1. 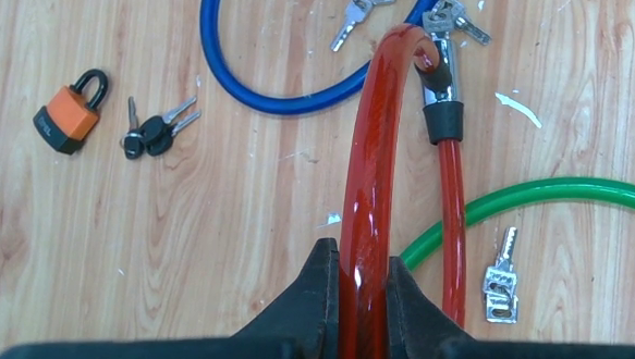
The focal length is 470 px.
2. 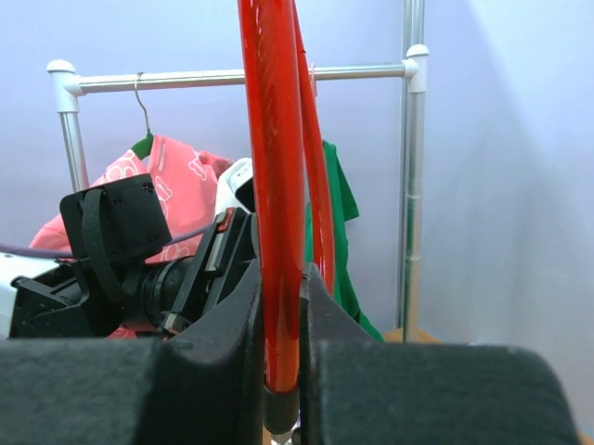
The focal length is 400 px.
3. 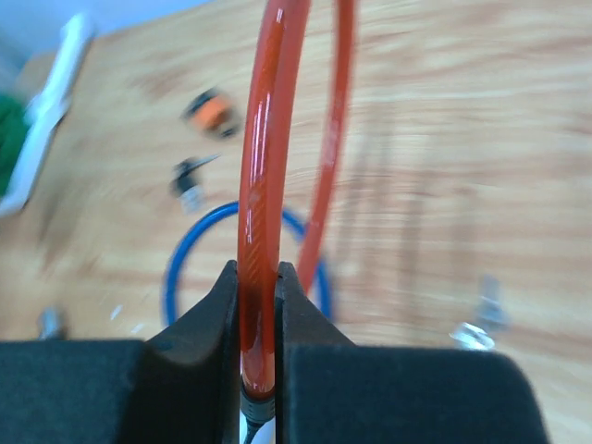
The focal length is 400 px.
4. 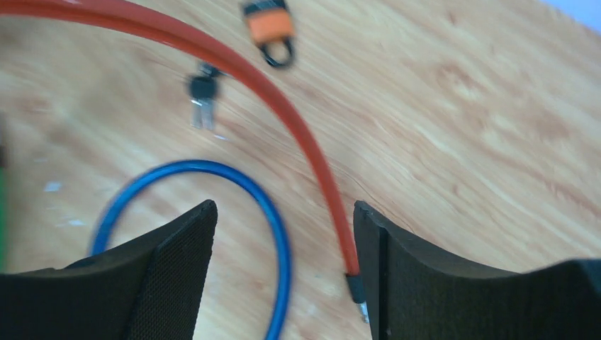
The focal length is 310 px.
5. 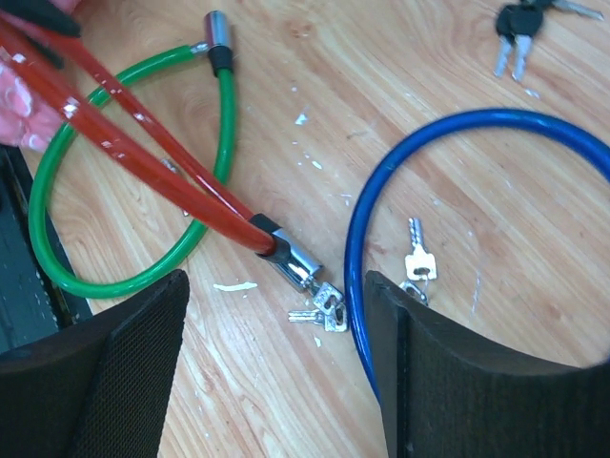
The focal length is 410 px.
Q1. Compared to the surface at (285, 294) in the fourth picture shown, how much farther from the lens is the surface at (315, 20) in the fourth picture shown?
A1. ~67 mm

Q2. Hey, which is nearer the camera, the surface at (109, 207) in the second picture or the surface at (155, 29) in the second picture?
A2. the surface at (109, 207) in the second picture

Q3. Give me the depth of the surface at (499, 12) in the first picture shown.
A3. ~282 mm

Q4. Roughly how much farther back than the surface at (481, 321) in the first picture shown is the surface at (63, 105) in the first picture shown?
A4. ~156 mm

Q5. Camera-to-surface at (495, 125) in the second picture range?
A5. ~703 mm

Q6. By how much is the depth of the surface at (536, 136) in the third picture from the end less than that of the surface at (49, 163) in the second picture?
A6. 321 mm

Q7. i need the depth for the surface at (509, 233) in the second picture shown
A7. ~698 mm

